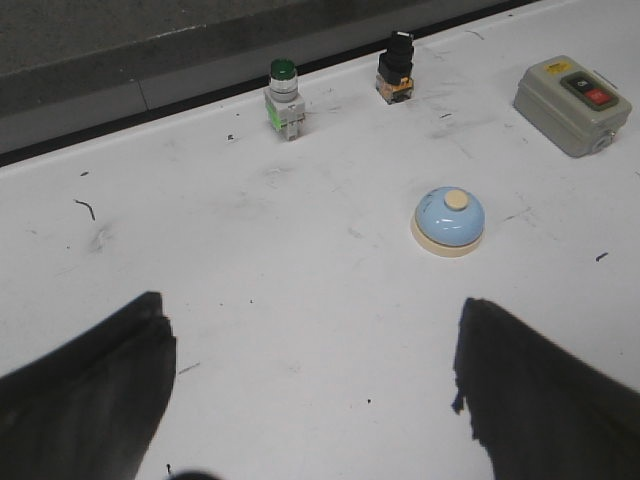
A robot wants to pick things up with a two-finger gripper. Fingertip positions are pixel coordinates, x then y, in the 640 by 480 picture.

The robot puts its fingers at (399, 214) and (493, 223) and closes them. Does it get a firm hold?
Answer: Yes

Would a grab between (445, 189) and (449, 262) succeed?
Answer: Yes

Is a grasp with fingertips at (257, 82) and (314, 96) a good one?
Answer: Yes

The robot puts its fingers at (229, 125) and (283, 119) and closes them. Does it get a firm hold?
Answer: No

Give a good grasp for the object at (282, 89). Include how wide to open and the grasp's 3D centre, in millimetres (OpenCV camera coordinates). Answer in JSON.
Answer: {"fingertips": [[257, 92], [309, 90]], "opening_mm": 49, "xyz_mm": [-36, -121, 473]}

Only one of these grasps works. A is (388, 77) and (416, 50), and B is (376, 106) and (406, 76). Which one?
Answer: A

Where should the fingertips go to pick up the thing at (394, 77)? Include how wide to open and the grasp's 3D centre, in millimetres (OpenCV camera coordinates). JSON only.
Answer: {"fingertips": [[362, 55], [430, 68]], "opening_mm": 72, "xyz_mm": [79, -163, 516]}

